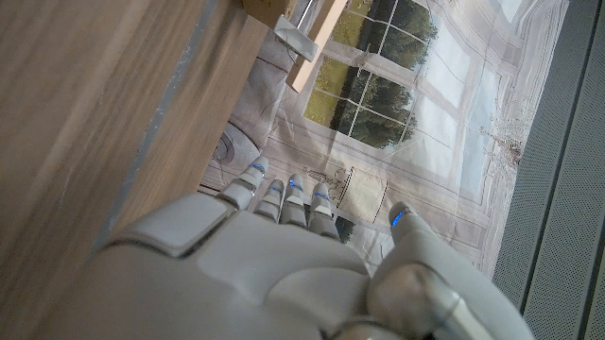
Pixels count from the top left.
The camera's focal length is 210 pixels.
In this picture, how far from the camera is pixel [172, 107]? 9 inches
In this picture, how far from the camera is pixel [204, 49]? 10 inches
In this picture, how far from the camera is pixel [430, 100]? 21 inches
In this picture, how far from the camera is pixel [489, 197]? 24 inches
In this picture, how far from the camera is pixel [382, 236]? 22 inches
